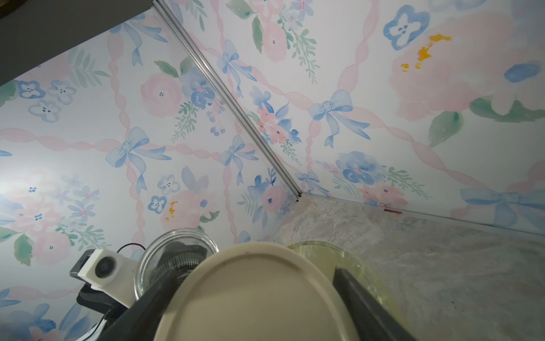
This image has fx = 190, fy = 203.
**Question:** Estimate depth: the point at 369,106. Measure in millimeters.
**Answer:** approximately 462 millimetres

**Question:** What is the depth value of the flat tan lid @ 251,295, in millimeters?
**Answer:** approximately 82 millimetres

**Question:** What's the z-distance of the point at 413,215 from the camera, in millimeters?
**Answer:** approximately 558 millimetres

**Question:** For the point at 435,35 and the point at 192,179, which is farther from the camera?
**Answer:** the point at 192,179

